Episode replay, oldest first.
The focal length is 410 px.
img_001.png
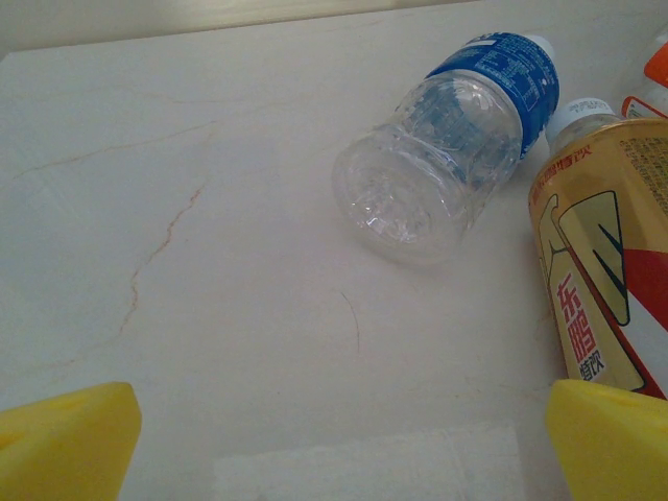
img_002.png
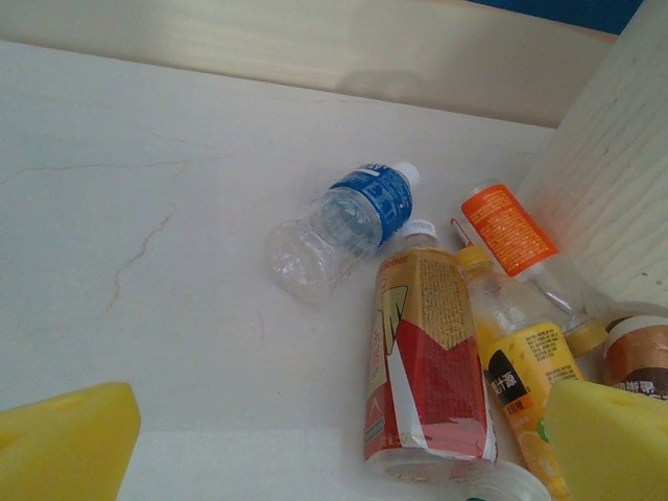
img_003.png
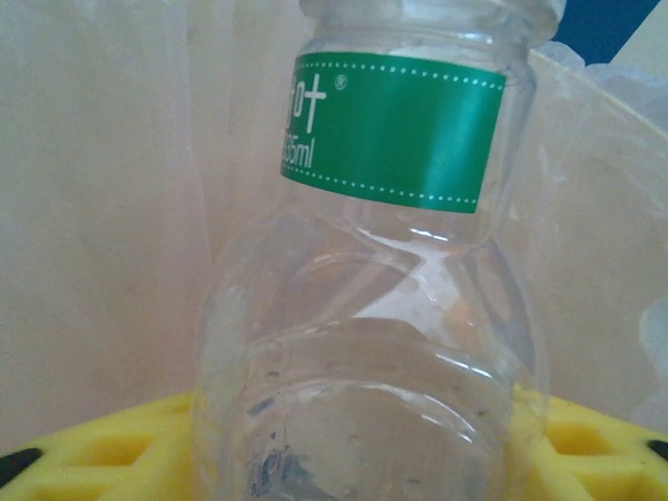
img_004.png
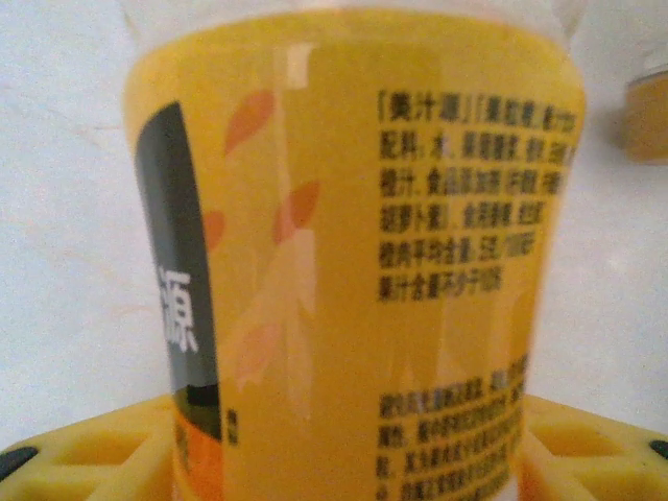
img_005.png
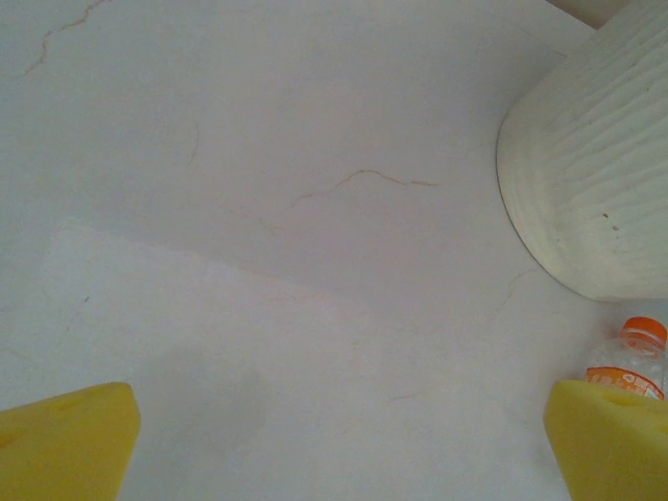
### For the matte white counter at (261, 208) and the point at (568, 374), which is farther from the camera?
The point at (568, 374), I'd say.

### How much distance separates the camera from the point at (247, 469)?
Around 23.4 centimeters.

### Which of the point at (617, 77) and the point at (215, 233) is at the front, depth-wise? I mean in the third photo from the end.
That would be the point at (617, 77).

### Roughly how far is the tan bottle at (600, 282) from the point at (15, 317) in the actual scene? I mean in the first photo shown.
roughly 24.4 centimeters

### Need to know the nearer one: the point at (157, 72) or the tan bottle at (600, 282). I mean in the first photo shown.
The tan bottle at (600, 282) is closer to the camera.

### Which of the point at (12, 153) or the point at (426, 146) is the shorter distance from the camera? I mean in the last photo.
The point at (12, 153) is in front.

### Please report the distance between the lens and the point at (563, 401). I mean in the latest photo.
Somewhere near 8.7 centimeters.

